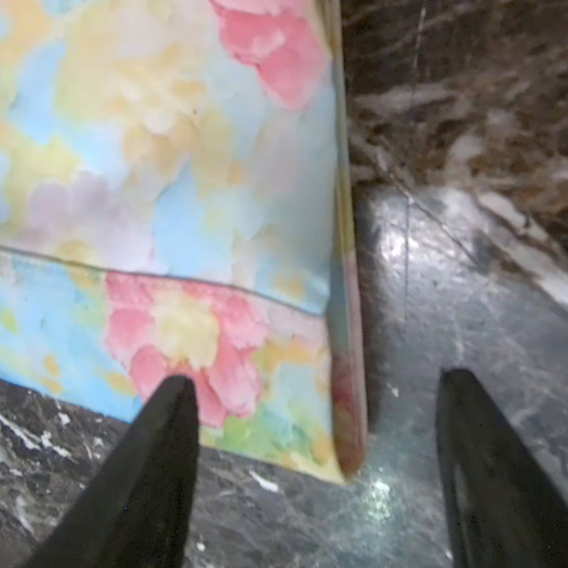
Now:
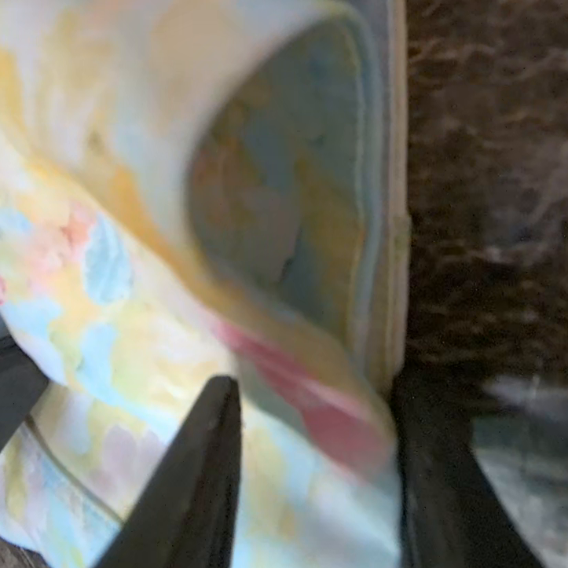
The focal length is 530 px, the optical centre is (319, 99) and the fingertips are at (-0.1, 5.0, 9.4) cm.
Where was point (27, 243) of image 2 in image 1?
out of view
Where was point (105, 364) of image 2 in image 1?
[47, 90]
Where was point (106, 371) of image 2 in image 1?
[47, 98]
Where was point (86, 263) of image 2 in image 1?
out of view
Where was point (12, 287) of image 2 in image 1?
out of view
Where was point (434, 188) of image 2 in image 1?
out of view
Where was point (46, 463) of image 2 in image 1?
out of view
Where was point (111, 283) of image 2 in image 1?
out of view
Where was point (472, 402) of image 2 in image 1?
[372, 56]
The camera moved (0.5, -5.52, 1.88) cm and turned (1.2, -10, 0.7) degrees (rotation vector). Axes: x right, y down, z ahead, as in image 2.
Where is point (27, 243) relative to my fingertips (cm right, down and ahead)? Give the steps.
Match in image 1: out of view, so can't triangulate
Estimated depth ≈ 11.2 cm
Right of the camera ≈ -6.2 cm
Down from the camera ≈ 2.8 cm
From the fingertips = (right, down, depth) − fingertips = (-6.2, 2.8, 11.2) − (-0.1, 5.0, 9.4) = (-6.1, -2.2, 1.8) cm
Is that point where the fingertips would close? no
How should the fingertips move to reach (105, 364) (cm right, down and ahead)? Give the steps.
Match in image 1: (47, 90)
Lens distortion: small
Corrected for the turn = (47, 90) rotated by (-1.2, 10, -0.7) degrees = (155, 104)
Parallax in y = 104 − 364 = -260 px
Pixels from centre = 104 − 99 = 5 px
Depth = (focal length × move down − pixels from centre × move ahead) ÷ parallax = (530 × (-5.52) − 5 × 1.88) ÷ (-260) = (-2925.6 − 9.4) ÷ (-260) = -2935 ÷ (-260) = 11.3 cm
Right of the camera ≈ -4.6 cm
Down from the camera ≈ 5.3 cm
From the fingertips = (right, down, depth) − fingertips = (-4.6, 5.3, 11.3) − (-0.1, 5.0, 9.4) = (-4.5, 0.3, 1.9) cm
Is that point where the fingertips would close? no
